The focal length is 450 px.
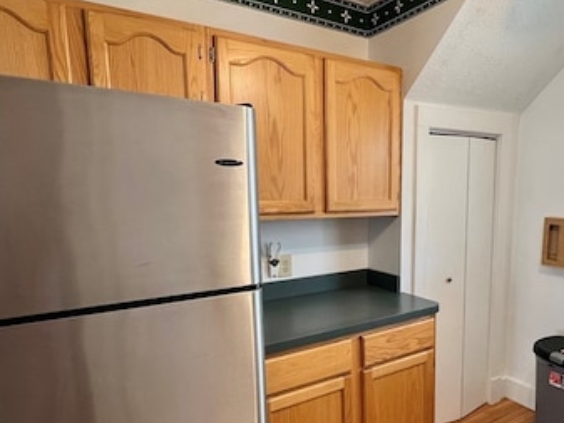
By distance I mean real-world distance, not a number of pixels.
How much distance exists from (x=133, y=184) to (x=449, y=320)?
2.00m

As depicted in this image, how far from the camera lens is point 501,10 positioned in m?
1.98

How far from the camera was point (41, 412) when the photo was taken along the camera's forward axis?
1184mm

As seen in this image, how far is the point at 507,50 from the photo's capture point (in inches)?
85.8

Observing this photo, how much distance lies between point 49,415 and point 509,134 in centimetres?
263

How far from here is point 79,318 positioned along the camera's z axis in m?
1.21

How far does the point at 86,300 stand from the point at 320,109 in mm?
1294

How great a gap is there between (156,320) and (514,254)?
230 cm

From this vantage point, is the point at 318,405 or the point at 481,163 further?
the point at 481,163

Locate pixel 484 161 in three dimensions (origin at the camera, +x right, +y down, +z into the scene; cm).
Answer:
(125, -31, 259)

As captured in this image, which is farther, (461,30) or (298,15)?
(298,15)

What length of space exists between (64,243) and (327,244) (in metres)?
1.51

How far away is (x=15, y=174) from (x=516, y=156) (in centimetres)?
256

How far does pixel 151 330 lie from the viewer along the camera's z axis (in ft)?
4.22

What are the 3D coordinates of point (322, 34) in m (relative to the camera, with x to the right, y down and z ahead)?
(0.24, -0.92, 2.47)

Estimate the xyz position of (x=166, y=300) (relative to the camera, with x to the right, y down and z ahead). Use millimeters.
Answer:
(-301, 253, 1312)

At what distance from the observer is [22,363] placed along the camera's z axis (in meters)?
1.17

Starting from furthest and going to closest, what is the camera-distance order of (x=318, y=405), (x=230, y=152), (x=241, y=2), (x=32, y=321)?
(x=241, y=2) → (x=318, y=405) → (x=230, y=152) → (x=32, y=321)

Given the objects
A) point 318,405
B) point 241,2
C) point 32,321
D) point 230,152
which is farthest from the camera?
point 241,2

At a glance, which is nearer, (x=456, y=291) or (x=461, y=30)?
(x=461, y=30)

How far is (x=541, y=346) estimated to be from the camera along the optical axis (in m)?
2.17

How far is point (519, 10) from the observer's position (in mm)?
1995

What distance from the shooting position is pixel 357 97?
85.6 inches
